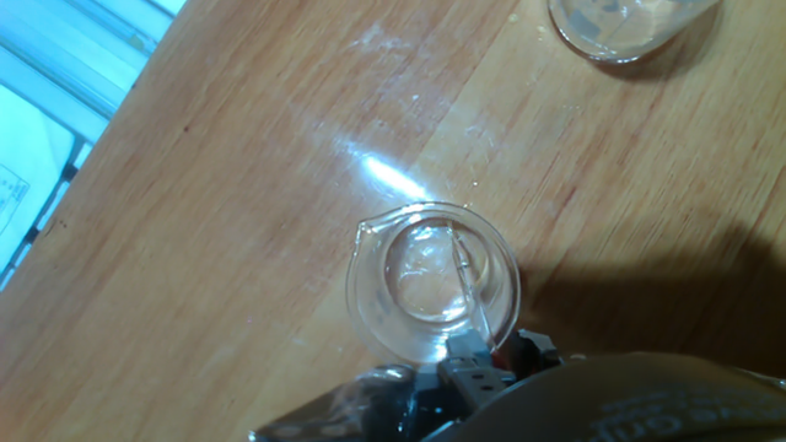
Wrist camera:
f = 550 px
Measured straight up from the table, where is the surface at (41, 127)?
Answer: 0.000 m.
